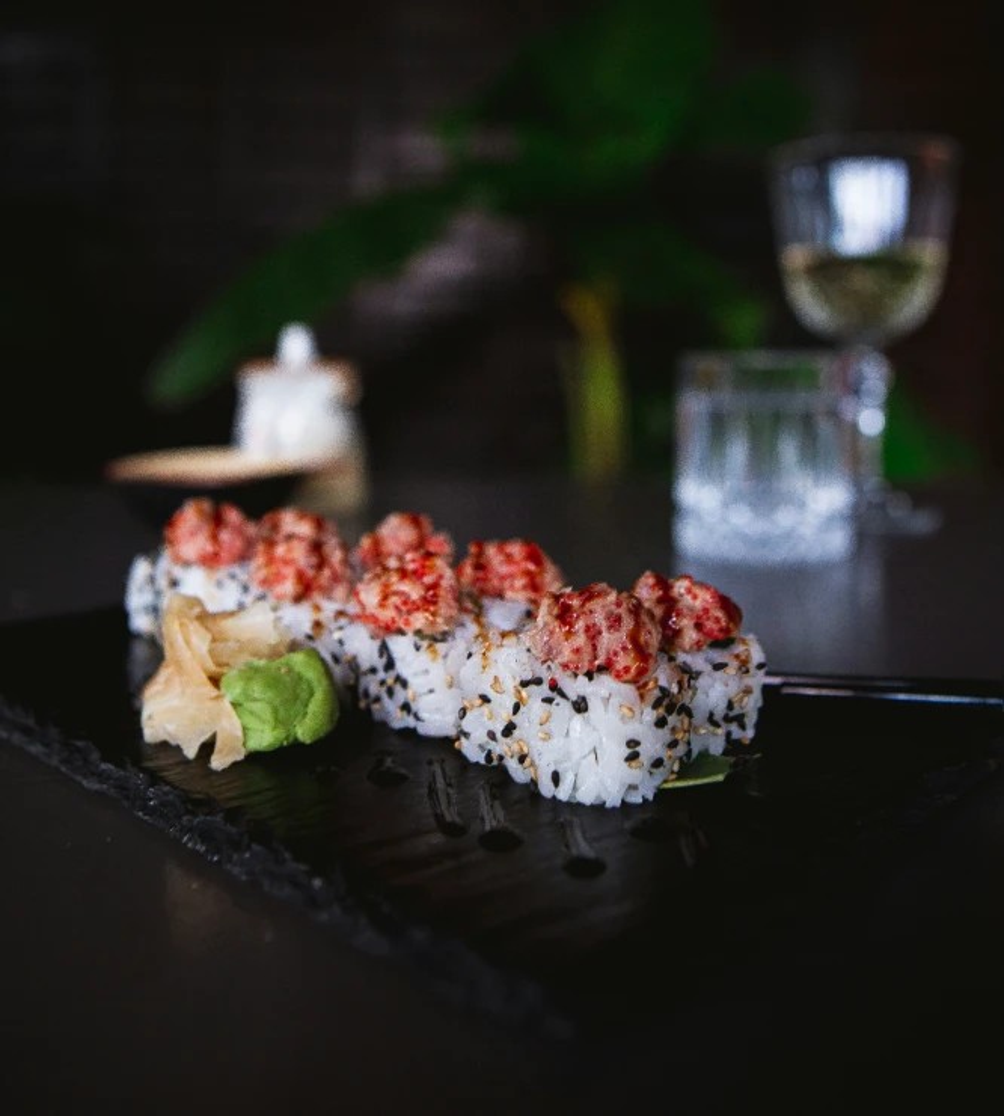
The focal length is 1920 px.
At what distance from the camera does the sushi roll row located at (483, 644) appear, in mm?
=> 428 millimeters or so.
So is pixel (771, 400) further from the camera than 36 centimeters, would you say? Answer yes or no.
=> Yes.
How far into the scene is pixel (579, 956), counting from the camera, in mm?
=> 357 millimeters, roughly.
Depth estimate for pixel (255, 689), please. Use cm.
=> Roughly 42.4 centimeters.
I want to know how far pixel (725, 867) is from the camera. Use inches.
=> 14.9 inches from the camera.
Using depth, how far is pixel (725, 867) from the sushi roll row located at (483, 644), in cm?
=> Approximately 8.1 centimeters.
